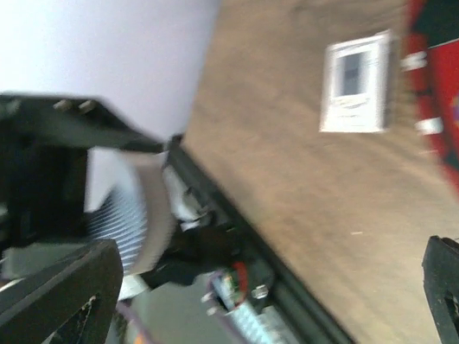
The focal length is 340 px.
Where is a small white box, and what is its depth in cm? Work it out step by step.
Location: (357, 63)
Endpoints: (352, 131), (357, 40)
Size in pixels = √((357 - 352)² + (131 - 40)²) = 91 px
Real size ≈ 8.8 cm
Depth = focal length × real size / size in pixels = 340 × 8.8 / 91 = 32.9 cm
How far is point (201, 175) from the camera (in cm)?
58.3
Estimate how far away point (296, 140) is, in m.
0.408
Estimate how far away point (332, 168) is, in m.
0.360
